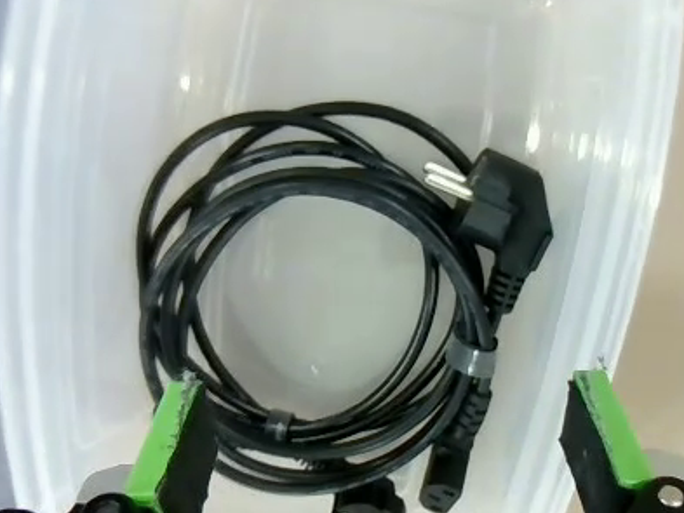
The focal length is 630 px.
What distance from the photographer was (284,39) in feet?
0.91

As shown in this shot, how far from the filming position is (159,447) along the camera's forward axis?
118 millimetres

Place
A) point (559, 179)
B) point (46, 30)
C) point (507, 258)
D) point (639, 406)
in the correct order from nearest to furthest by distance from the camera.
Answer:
point (46, 30), point (507, 258), point (559, 179), point (639, 406)

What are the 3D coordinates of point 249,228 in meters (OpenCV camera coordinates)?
(-0.044, -0.013, 0.298)

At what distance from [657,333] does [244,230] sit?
208 mm

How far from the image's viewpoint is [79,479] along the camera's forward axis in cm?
26.8

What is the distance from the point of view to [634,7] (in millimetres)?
164

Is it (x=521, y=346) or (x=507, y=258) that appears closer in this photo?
(x=507, y=258)

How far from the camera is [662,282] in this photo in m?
0.28

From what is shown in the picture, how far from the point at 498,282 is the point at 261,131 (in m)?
0.12

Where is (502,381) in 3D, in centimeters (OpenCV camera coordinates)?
(7.9, 6.2, 30.2)

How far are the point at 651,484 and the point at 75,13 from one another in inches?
9.18

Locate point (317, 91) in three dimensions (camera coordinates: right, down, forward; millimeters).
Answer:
(-12, -75, 279)

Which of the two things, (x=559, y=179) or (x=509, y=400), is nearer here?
(x=559, y=179)

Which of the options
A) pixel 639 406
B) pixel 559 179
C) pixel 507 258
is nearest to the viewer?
pixel 507 258

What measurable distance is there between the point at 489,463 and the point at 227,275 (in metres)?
0.17

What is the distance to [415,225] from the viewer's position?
240 millimetres

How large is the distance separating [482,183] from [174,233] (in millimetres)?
147

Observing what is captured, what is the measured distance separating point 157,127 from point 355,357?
14.5 cm

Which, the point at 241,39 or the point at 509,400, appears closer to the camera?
the point at 241,39

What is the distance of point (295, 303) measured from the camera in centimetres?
30.3

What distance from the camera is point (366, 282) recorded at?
11.53 inches

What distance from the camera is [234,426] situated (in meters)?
0.29
